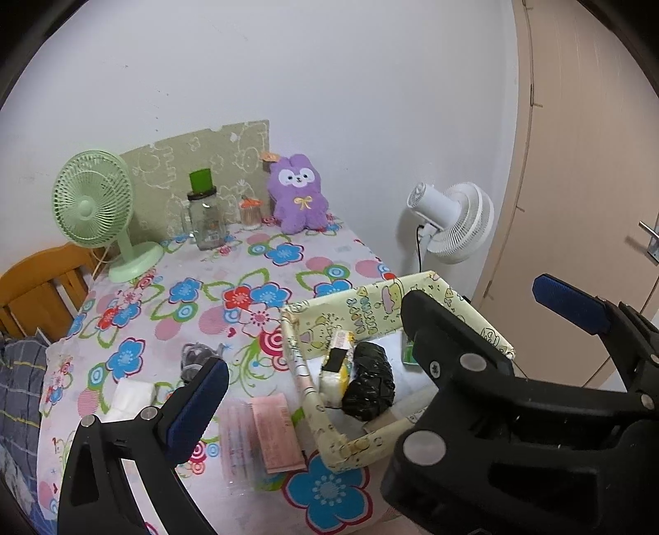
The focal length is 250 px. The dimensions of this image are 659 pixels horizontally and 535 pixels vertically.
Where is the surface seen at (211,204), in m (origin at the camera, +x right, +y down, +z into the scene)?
(-0.272, -0.188, 0.504)

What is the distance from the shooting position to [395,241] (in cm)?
94.5

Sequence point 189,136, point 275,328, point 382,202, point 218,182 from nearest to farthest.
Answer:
point 275,328 → point 189,136 → point 218,182 → point 382,202

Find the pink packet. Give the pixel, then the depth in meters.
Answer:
(274, 436), 0.225 meters

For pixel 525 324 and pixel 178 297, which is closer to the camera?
pixel 178 297

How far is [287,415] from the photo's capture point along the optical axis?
0.249 m

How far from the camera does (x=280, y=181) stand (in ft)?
1.918

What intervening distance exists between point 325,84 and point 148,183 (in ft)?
1.818

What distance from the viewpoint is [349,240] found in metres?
0.582

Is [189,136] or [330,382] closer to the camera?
[330,382]

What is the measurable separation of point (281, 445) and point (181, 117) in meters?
0.721

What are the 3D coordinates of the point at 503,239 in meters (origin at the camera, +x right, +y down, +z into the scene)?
(0.847, -0.239, 1.029)

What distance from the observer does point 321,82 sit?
1.720 ft

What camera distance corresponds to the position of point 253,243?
0.572 m

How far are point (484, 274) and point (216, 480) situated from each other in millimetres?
1430

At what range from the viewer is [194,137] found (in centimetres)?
50.1

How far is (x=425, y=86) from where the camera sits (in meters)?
0.601

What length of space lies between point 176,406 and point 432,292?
11.74 inches
